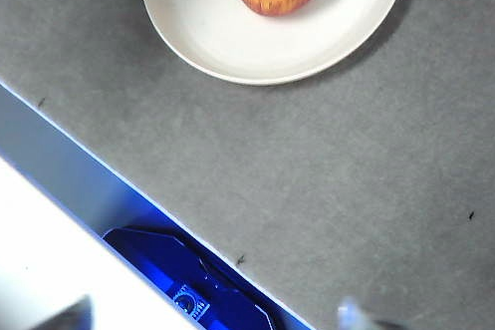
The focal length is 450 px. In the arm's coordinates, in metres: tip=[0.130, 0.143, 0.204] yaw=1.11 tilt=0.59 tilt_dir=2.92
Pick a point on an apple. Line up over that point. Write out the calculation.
Apple: pixel (273, 0)
Where the gripper would land: (261, 313)
Gap right in the picture ≈ 0.014 m
Gap up in the picture ≈ 0.216 m
Picture right, in the arm's axes = (cos(yaw), sin(yaw)) = (cos(1.11), sin(1.11)) = (0.445, 0.896)
Picture up, in the arm's axes = (-sin(yaw), cos(yaw)) = (-0.896, 0.445)
Move = gap right * picture right + gap up * picture up = 0.014 * (0.445, 0.896) + 0.216 * (-0.896, 0.445) = (-0.187, 0.109) m
Target = tip + move = (0.130, 0.143) + (-0.187, 0.109) = (-0.057, 0.252) m
Length of the move = sqrt((-0.187)^2 + 0.109^2) = 0.216 m
Lined up before moving (within 0.02 m)? 0.216 >= 0.02, so no
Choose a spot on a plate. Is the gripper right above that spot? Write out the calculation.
Plate: pixel (204, 22)
Where the gripper would land: (261, 313)
Gap right in the picture ≈ -0.043 m
Gap up in the picture ≈ 0.230 m
Picture right, in the arm's axes = (cos(yaw), sin(yaw)) = (cos(1.11), sin(1.11)) = (0.445, 0.896)
Picture up, in the arm's axes = (-sin(yaw), cos(yaw)) = (-0.896, 0.445)
Move = gap right * picture right + gap up * picture up = -0.043 * (0.445, 0.896) + 0.230 * (-0.896, 0.445) = (-0.225, 0.064) m
Target = tip + move = (0.130, 0.143) + (-0.225, 0.064) = (-0.095, 0.207) m
Length of the move = sqrt((-0.225)^2 + 0.064^2) = 0.234 m
Lined up (within 0.02 m)? 0.234 >= 0.02, so no
